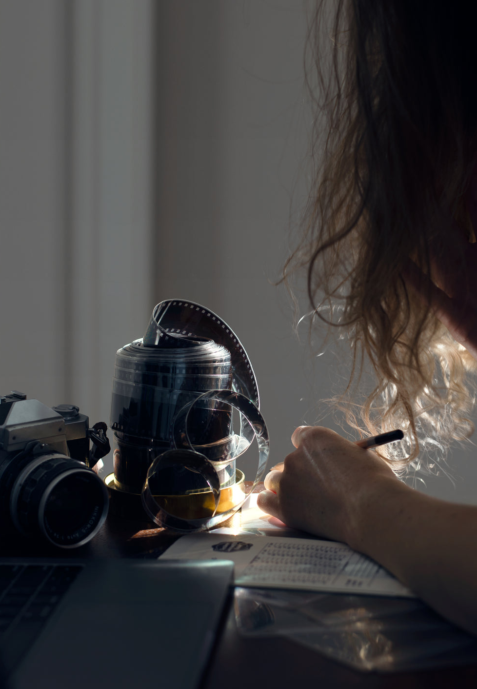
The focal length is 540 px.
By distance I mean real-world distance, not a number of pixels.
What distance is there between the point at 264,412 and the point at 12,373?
2.42 feet

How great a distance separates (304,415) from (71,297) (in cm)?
76

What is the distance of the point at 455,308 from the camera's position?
68cm

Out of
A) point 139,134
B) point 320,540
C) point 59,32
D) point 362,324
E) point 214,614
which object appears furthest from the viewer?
point 139,134

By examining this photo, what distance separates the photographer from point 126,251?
1558mm

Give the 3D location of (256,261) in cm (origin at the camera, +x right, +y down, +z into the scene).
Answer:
(6, -25, 164)

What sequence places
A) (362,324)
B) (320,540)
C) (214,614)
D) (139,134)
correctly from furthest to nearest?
(139,134) → (362,324) → (320,540) → (214,614)

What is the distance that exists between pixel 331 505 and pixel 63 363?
1.01 meters

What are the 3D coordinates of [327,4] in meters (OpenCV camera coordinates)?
(0.26, -0.99, 1.57)

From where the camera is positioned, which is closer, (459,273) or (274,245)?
(459,273)

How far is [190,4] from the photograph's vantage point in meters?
1.59

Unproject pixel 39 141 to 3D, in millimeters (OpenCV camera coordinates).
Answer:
(-475, -485, 1295)

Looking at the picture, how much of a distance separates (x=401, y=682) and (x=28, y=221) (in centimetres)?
123

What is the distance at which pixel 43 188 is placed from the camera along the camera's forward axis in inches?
51.7

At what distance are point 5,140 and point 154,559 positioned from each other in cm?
107

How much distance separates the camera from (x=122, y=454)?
26.7 inches

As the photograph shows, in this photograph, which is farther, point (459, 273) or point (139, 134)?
point (139, 134)

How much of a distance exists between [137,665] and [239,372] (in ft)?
1.60

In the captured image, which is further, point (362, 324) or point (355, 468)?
point (362, 324)

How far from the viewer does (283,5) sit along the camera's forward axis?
60.7 inches

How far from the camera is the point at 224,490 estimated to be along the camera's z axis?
2.19ft

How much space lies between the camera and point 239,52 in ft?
5.20

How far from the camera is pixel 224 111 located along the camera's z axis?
1614 mm
